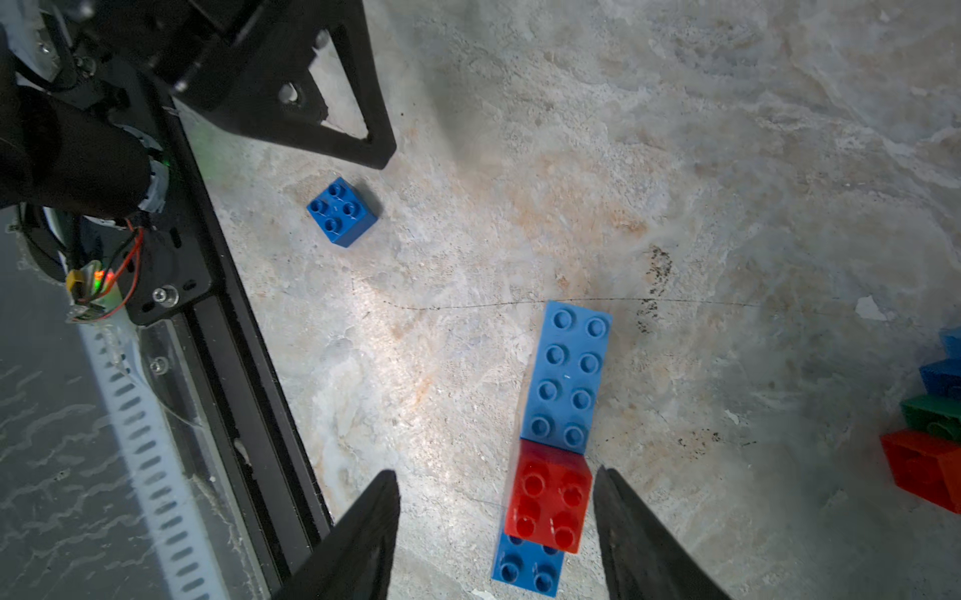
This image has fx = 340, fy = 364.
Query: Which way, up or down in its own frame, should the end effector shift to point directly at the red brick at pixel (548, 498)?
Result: You'd move down.
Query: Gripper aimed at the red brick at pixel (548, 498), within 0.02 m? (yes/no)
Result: No
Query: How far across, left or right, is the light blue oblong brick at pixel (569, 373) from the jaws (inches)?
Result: Probably 1.5 in right.
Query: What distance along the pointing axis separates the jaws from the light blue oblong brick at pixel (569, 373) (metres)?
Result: Estimated 0.066 m.
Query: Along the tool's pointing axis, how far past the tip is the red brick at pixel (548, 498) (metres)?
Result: 0.029 m ahead.
